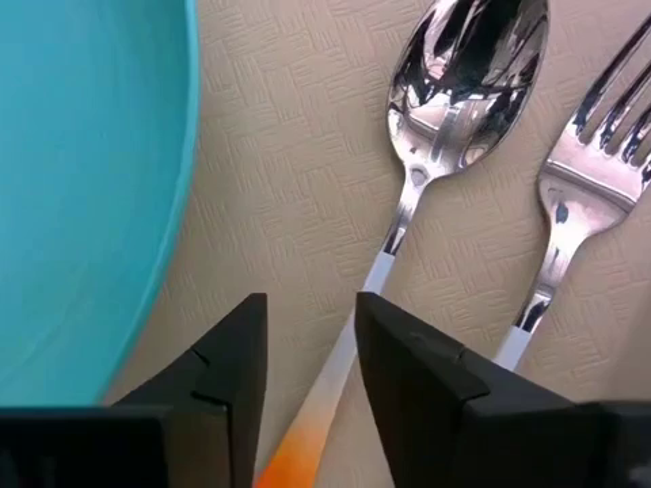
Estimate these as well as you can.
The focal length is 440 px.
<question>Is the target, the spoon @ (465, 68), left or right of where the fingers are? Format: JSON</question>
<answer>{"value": "right"}</answer>
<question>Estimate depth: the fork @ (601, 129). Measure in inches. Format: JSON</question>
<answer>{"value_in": 4.6}</answer>
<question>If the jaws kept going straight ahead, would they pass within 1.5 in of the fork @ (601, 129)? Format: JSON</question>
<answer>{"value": false}</answer>
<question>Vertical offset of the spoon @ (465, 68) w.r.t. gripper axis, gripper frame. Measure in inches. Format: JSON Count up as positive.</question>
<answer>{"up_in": 2.3}</answer>
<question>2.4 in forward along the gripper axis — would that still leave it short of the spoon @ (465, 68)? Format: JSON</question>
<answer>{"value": false}</answer>
